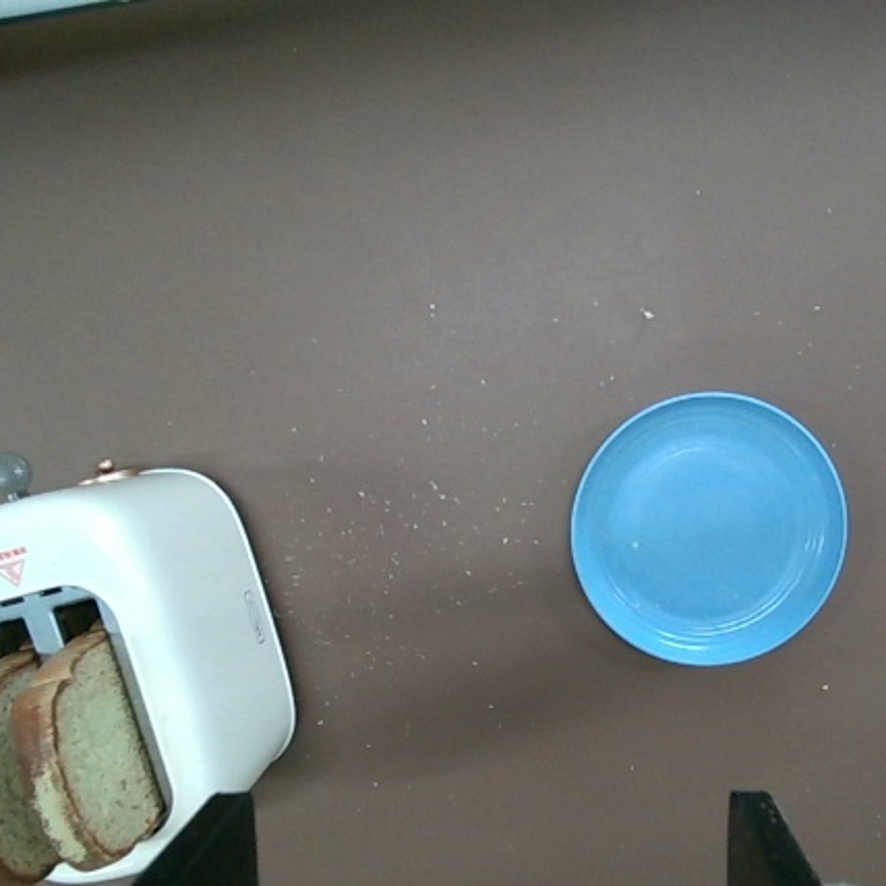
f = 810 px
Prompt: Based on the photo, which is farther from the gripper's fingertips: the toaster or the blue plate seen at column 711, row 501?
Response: The blue plate

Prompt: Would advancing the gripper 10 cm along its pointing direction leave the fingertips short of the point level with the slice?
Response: Yes

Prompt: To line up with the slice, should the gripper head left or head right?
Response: Left

